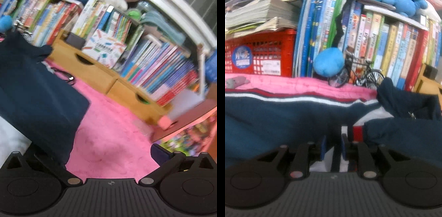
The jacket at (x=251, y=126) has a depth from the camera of 14.6 centimeters.
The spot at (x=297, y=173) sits 6.0 centimeters from the camera.
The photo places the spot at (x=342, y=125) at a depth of 17.8 centimeters.
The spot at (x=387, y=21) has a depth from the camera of 26.5 centimeters.
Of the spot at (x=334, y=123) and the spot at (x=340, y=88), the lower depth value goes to the spot at (x=334, y=123).
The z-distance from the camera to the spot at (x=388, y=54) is 31.6 centimeters.
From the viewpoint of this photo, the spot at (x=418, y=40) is 25.6 centimeters away.
